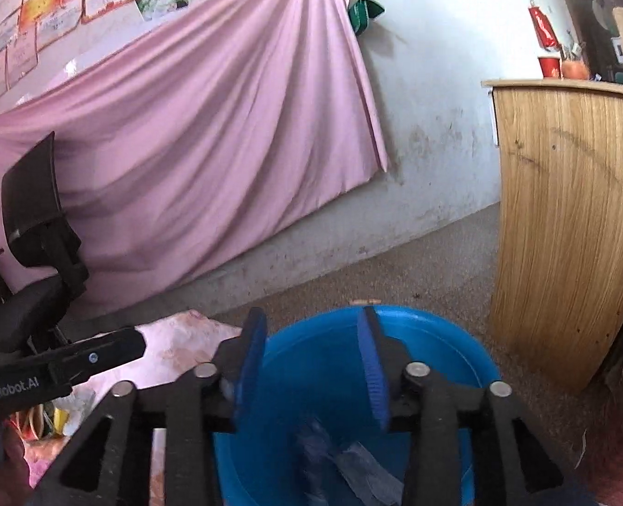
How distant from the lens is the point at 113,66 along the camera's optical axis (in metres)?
0.656

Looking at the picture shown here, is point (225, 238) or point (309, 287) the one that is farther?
point (309, 287)

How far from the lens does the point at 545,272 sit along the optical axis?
0.474m

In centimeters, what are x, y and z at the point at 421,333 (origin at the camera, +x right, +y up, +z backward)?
(11.9, -8.8, -28.5)

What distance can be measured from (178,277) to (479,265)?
123.3cm

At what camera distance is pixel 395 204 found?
1279 millimetres

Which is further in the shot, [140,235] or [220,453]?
[140,235]

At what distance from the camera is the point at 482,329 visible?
770 millimetres

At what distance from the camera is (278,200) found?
1032 mm

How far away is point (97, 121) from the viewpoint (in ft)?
2.339

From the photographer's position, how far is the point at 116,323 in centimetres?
105.0

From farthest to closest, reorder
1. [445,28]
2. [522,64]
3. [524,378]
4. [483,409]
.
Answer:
[522,64] > [445,28] > [524,378] > [483,409]

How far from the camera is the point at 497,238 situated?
3.926 feet

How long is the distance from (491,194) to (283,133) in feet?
4.348

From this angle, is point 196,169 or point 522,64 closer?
point 196,169

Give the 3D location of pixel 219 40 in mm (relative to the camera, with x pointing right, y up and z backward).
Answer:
(-331, 758, -768)

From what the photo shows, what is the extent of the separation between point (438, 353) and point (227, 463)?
0.763 feet

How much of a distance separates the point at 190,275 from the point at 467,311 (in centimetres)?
103.1

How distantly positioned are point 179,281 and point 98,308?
1.323ft

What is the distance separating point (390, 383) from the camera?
0.244 feet

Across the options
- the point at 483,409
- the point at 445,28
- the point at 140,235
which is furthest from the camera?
the point at 445,28

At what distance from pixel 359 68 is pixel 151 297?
1267mm

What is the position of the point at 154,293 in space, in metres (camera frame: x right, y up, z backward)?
(-0.628, -0.166, -1.008)
